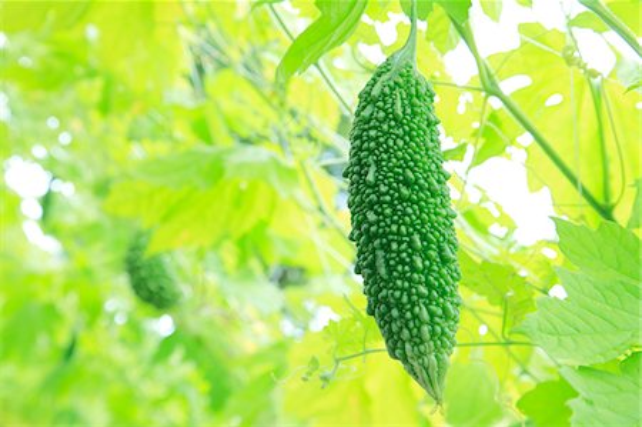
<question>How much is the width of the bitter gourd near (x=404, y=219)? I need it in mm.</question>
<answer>60 mm</answer>
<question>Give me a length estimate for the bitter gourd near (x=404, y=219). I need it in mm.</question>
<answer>225 mm</answer>
